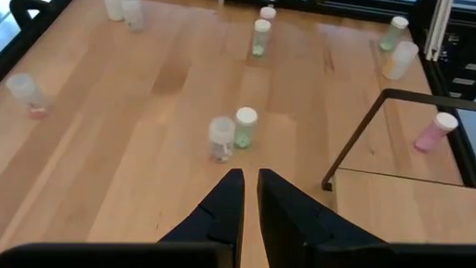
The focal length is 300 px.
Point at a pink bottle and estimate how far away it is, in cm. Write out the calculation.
Position in the image: (445, 122)
Edge pixels: (418, 149), (451, 115)
Size in the image = sqrt((451 - 418)^2 + (149 - 115)^2) = 47 px
Physical size: about 6.5 cm
Distance = focal length * physical size / size in the image = 300 * 6.5 / 47 = 41.5 cm
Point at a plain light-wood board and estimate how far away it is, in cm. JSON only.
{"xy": [96, 175], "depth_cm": 39.6}
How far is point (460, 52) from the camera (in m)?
0.660
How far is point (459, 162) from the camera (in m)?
0.442
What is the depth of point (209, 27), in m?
0.607
